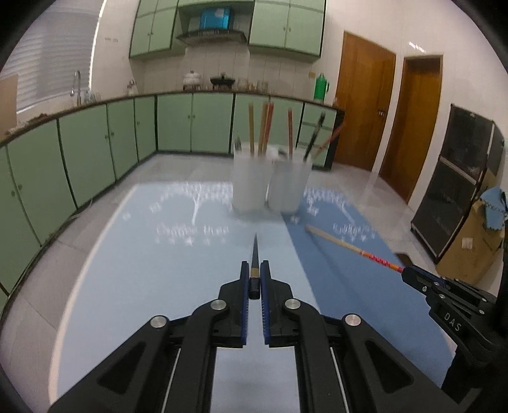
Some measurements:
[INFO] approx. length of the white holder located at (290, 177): 138 millimetres.
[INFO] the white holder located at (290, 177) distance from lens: 360 millimetres.
